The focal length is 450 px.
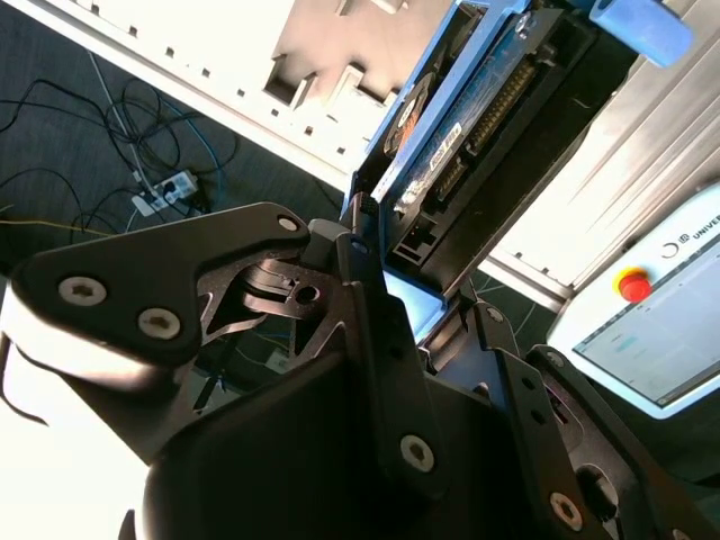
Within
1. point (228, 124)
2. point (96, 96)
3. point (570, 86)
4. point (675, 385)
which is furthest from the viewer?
point (96, 96)

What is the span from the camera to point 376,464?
0.215 ft

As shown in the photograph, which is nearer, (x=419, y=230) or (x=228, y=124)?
(x=419, y=230)

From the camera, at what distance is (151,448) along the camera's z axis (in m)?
0.06

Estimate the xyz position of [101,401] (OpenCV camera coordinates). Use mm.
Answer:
(-37, 19, 63)

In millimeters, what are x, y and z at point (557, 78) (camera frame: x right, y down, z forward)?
(50, -48, 111)

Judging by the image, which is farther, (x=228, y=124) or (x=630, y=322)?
(x=630, y=322)

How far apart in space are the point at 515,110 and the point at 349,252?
0.06 meters

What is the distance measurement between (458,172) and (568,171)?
39.8cm

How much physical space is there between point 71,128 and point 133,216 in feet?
1.01

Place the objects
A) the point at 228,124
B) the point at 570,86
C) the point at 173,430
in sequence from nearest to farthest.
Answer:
the point at 173,430 → the point at 570,86 → the point at 228,124

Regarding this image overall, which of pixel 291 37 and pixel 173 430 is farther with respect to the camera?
pixel 291 37

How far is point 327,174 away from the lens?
494mm

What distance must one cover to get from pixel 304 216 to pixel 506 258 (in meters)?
0.96

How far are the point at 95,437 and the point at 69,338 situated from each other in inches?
0.56

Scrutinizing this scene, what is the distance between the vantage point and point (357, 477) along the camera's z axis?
0.07 meters

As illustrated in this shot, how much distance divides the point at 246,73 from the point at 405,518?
465mm

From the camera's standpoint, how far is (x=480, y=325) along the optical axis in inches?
4.92

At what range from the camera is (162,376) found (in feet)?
0.21

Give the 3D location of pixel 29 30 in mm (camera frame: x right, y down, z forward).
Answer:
(-880, -634, 1182)

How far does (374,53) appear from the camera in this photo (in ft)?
1.37

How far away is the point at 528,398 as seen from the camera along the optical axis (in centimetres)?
9.6

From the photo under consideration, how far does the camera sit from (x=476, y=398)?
0.10 m
